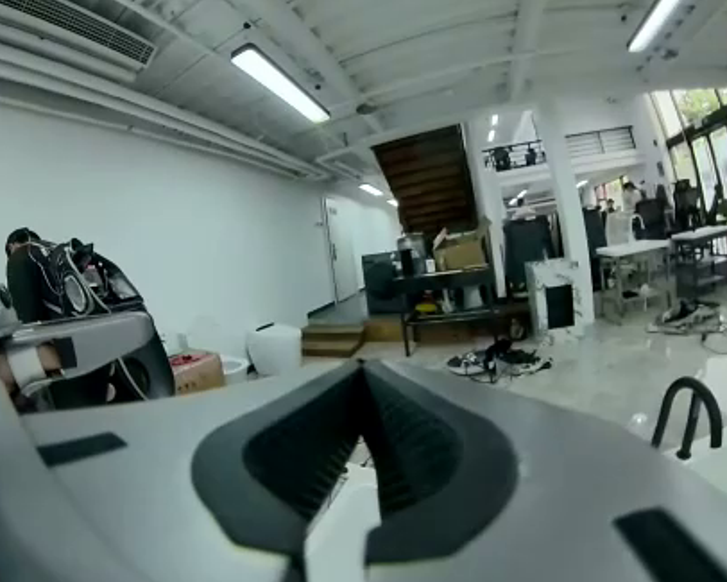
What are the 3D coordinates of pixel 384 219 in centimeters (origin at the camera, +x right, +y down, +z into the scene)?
(40.6, -138.7, 513.8)

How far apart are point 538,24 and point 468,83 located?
1172 millimetres

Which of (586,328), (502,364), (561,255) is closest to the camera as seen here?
(502,364)

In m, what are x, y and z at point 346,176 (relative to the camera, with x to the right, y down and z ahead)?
(-0.298, -1.936, 4.304)

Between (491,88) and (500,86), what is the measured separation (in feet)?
0.37

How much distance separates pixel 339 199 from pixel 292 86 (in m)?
3.56

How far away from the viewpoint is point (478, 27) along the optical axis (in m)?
1.40

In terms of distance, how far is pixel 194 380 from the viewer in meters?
1.54

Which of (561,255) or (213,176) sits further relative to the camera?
(561,255)

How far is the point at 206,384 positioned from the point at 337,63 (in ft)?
8.70

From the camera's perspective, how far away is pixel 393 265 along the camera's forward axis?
3543 mm

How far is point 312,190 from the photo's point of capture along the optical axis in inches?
174.69

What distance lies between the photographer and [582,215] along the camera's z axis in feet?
8.46

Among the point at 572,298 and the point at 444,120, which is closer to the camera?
the point at 572,298

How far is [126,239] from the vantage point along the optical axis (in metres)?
1.76

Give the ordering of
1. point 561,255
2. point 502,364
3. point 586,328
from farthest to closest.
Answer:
point 561,255
point 586,328
point 502,364

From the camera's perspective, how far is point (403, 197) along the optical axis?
14.114 ft

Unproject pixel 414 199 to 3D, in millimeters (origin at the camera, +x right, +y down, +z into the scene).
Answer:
(866, -1508, 4294)

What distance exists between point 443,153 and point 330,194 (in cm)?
231.5

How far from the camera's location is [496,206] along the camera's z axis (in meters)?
3.10

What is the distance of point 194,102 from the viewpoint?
1.94 m

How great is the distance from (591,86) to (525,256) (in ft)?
7.35
